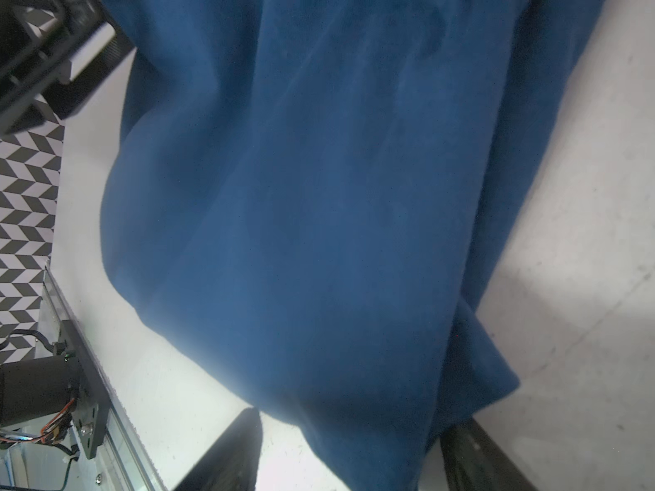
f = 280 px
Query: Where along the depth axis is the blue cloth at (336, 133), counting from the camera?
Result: About 91 mm.
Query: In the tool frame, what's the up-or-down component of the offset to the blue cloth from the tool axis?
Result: Up 80 mm.
